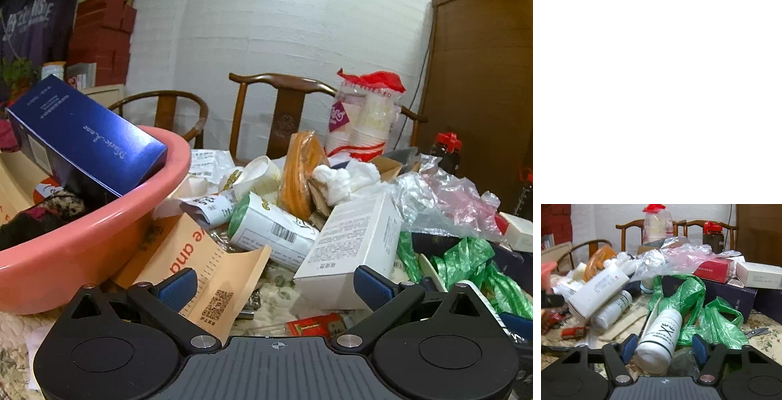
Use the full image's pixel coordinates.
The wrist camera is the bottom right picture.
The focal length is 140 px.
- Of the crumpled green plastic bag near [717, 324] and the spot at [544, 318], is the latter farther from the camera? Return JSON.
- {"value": true}
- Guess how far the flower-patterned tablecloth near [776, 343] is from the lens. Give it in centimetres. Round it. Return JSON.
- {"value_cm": 17}
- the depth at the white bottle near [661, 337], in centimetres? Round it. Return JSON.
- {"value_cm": 13}
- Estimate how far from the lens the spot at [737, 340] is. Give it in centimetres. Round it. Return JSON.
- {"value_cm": 13}
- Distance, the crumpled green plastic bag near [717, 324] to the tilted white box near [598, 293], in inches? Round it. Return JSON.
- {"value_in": 7}
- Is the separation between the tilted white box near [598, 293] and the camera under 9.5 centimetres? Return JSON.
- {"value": false}
